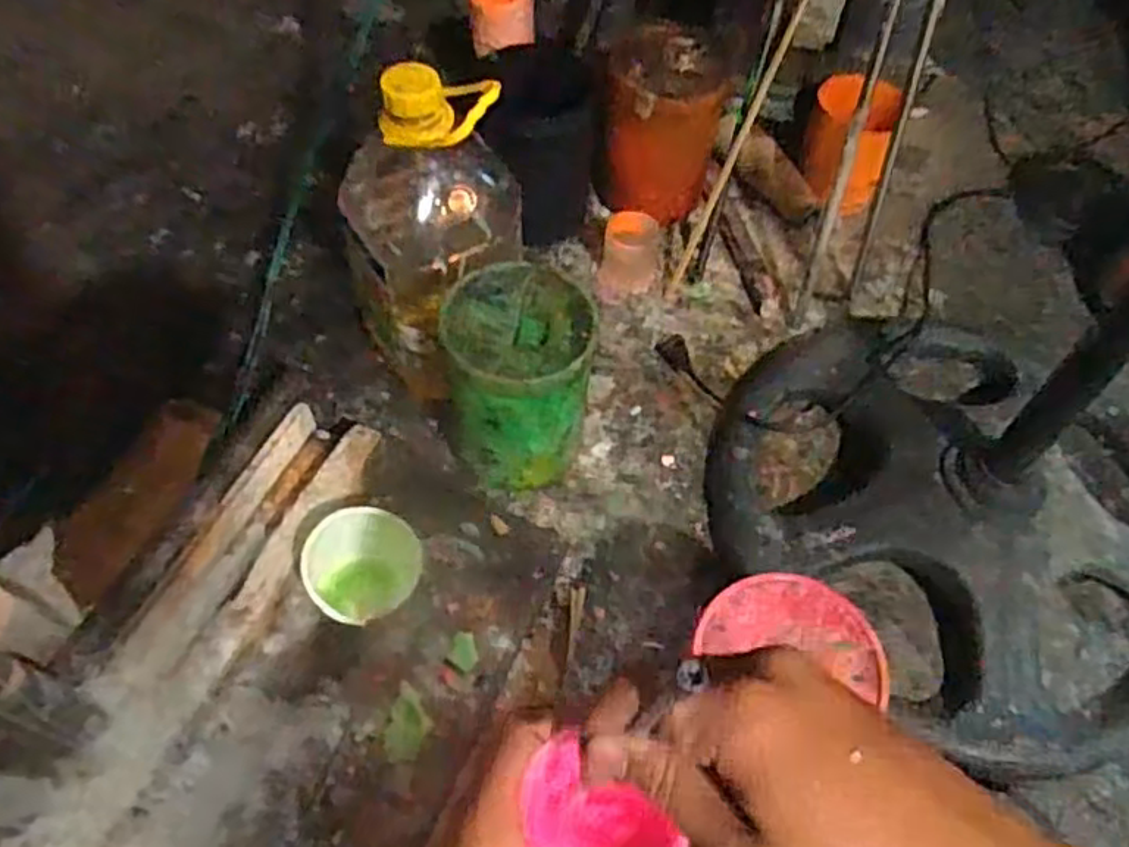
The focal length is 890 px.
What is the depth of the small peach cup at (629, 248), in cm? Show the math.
Opposite edges: (629, 210), (629, 295)
Real span ~ 9.7 cm
Span in the image = 295 - 210 = 85 px
Depth = focal length * real span / span in the image = 890 * 9.7 / 85 = 101.6 cm
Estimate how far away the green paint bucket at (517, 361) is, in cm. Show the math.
Opposite edges: (517, 260), (517, 491)
Real span ~ 21.5 cm
Span in the image = 491 - 260 = 231 px
Depth = focal length * real span / span in the image = 890 * 21.5 / 231 = 82.8 cm
